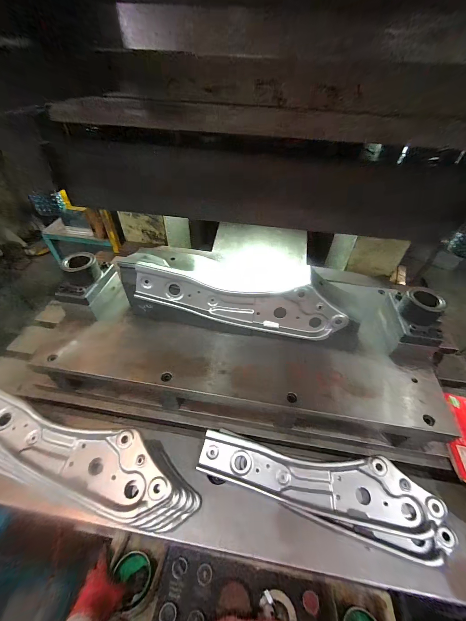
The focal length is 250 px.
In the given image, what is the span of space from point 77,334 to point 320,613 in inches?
28.29

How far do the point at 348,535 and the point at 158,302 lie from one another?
55.9 cm

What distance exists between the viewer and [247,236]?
127.1cm

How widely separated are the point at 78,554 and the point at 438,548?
1101 millimetres

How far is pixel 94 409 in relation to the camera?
0.634 metres

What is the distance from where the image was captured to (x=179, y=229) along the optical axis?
3.497ft

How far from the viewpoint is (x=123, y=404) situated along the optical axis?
60.0cm

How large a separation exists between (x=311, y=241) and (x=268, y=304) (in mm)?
821

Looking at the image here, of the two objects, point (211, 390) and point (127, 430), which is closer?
point (127, 430)

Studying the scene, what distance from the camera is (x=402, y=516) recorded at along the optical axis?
1.479 feet

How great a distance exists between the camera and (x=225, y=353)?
607 millimetres

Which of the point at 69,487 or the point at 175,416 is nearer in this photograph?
the point at 69,487

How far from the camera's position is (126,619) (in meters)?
0.463

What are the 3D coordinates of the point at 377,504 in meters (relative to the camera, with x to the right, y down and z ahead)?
(0.260, 0.350, 0.460)

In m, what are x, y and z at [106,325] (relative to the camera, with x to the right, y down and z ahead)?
(-0.300, 0.035, 0.605)

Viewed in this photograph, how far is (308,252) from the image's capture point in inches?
48.96

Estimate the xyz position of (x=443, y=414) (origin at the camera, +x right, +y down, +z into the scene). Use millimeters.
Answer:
(388, 192, 470)

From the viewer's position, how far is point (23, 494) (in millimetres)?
443

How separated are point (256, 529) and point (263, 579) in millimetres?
121

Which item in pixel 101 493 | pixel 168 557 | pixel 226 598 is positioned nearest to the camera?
pixel 101 493

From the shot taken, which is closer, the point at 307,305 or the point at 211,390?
the point at 307,305

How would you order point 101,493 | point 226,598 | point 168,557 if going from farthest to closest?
1. point 168,557
2. point 226,598
3. point 101,493
